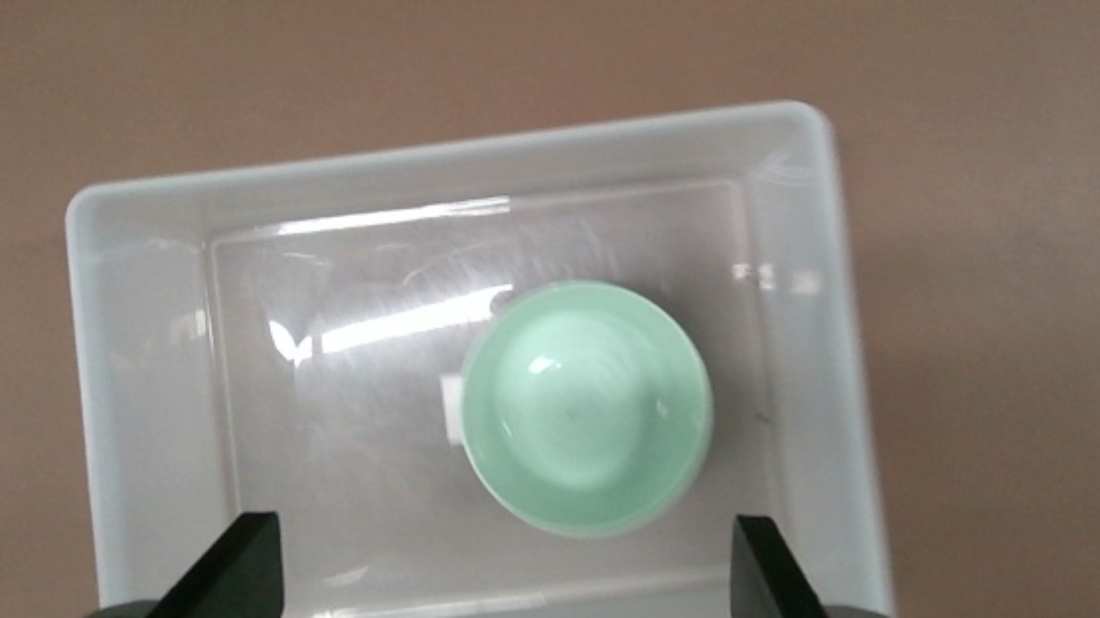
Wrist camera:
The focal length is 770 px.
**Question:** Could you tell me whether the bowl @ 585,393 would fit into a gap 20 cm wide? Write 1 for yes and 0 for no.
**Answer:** 1

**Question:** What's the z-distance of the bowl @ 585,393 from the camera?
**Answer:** 0.411 m

